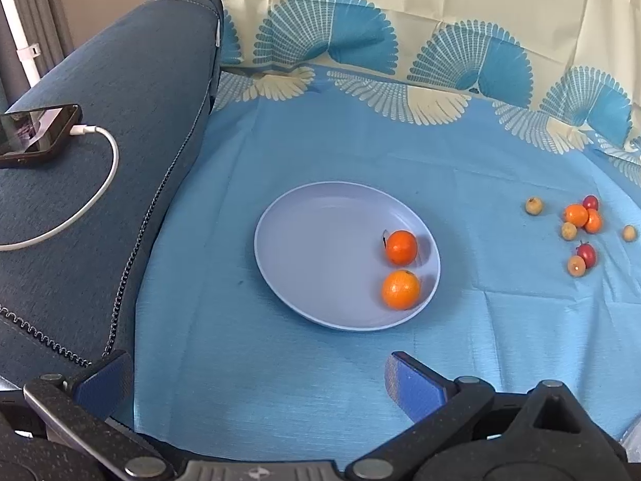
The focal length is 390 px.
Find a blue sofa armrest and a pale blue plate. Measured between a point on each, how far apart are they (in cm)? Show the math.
Blue sofa armrest: at (65, 205), depth ≈ 27.4 cm
Pale blue plate: at (315, 252), depth ≈ 41.1 cm
Gap in the image plane ≈ 21.3 cm
Depth gap = 41.1 - 27.4 = 13.7 cm
Straight-line distance = sqrt(gap in the image plane^2 + depth gap^2) = sqrt(21.3^2 + 13.7^2) = 25.3 cm
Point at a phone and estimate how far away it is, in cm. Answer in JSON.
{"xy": [8, 138], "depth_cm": 27.7}
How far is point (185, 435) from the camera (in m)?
0.29
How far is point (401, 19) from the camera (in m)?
0.55
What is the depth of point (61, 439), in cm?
7.2
